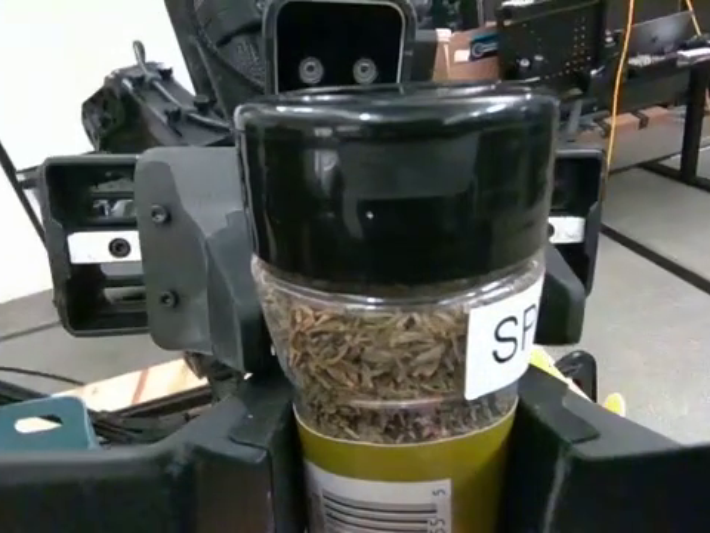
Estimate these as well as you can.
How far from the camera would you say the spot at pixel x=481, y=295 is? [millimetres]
64 millimetres.
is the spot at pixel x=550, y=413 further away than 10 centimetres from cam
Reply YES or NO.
NO.
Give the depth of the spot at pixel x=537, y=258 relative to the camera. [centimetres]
7.0 centimetres.
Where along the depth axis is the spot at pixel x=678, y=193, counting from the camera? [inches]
113.9 inches.
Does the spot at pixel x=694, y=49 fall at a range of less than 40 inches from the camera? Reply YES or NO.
NO.
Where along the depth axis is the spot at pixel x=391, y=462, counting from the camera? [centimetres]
6.9 centimetres.
